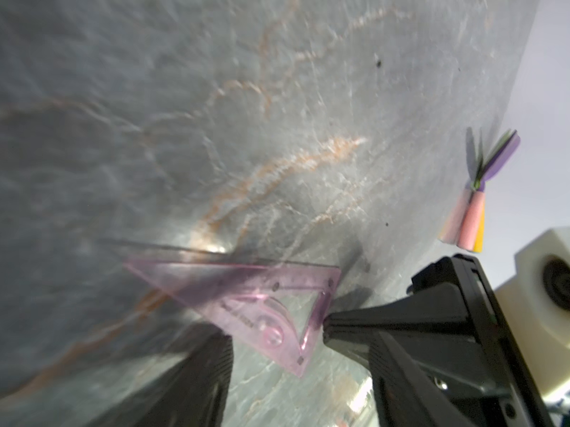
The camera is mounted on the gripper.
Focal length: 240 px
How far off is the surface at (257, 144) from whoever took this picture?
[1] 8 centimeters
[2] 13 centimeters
1

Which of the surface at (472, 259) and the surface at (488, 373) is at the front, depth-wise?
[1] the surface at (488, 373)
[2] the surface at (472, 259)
1

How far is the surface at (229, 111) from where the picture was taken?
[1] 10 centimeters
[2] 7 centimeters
2

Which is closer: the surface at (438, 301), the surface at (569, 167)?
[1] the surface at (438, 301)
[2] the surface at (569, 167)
1

